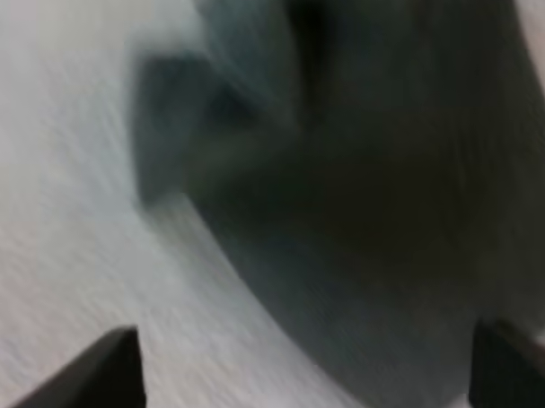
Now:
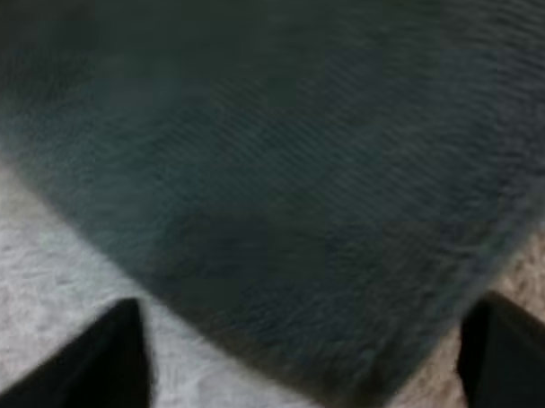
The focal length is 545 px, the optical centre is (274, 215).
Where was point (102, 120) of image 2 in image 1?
[300, 215]
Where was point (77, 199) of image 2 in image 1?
[272, 255]
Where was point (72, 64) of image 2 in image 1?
[288, 179]
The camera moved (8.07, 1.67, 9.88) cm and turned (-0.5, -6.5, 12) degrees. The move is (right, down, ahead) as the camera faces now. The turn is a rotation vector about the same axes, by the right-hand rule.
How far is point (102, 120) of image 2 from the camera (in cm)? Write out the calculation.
In image 1: (300, 215)
Lens distortion: small
Without the rotation = (300, 215) rotated by (0.5, 6.5, -12) degrees = (361, 198)
Shift in x = 361 - 102 = 259 px
Pixels from centre = 361 - 274 = 87 px
Depth = (focal length * move right - pixels from centre * move ahead) / shift = (545 * 8.07 - 87 * 9.88) / 259 = (4398.15 - 859.56) / 259 = 3538.59 / 259 = 13.7 cm
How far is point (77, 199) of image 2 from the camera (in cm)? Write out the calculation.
In image 1: (272, 255)
Lens distortion: small
Without the rotation = (272, 255) rotated by (0.5, 6.5, -12) degrees = (342, 244)
Shift in x = 342 - 77 = 265 px
Pixels from centre = 342 - 274 = 68 px
Depth = (focal length * move right - pixels from centre * move ahead) / shift = (545 * 8.07 - 68 * 9.88) / 265 = (4398.15 - 671.84) / 265 = 3726.31 / 265 = 14.1 cm
